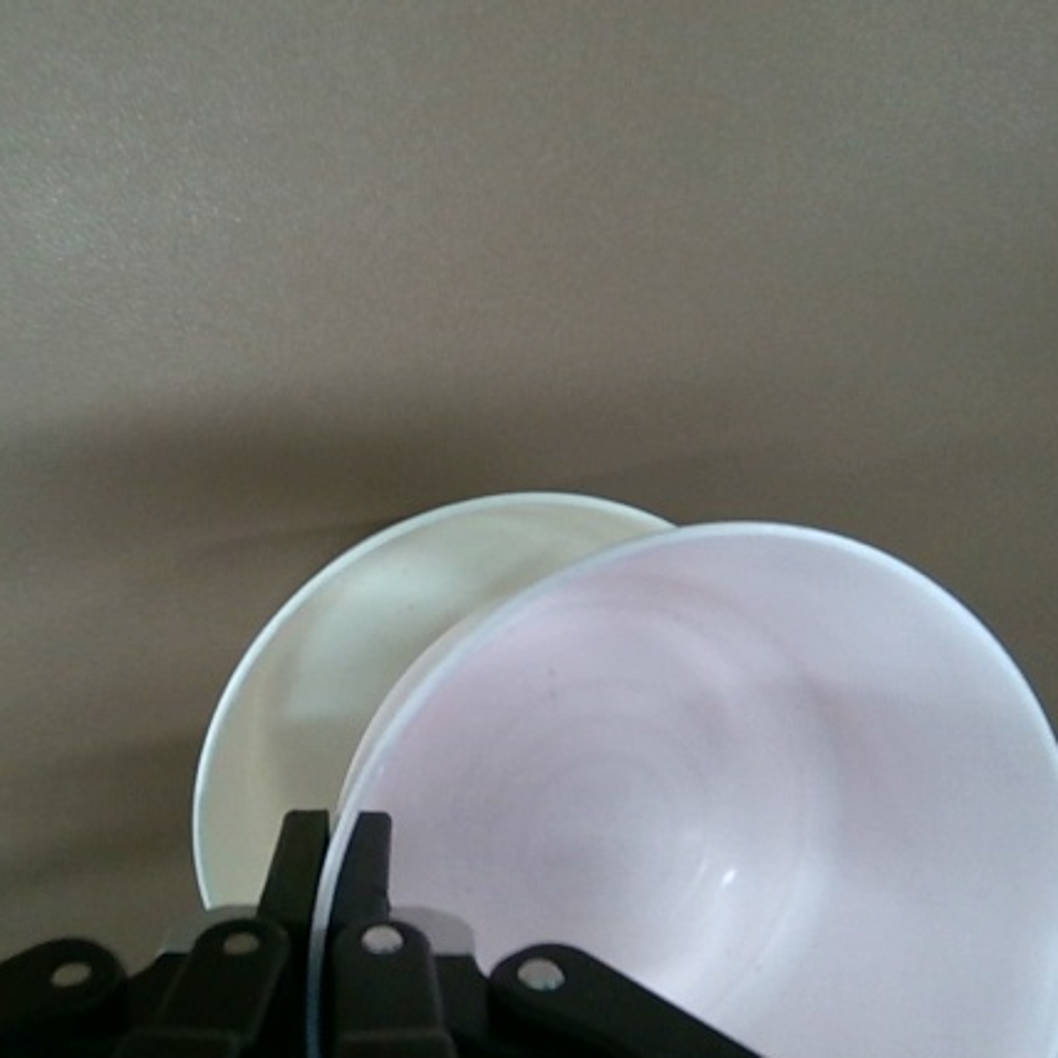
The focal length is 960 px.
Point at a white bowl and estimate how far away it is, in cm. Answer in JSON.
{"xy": [338, 657], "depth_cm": 19.9}
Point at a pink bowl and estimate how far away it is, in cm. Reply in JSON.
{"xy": [759, 794], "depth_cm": 18.0}
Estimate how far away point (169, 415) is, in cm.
19.8
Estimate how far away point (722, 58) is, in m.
0.20
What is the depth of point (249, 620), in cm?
20.9
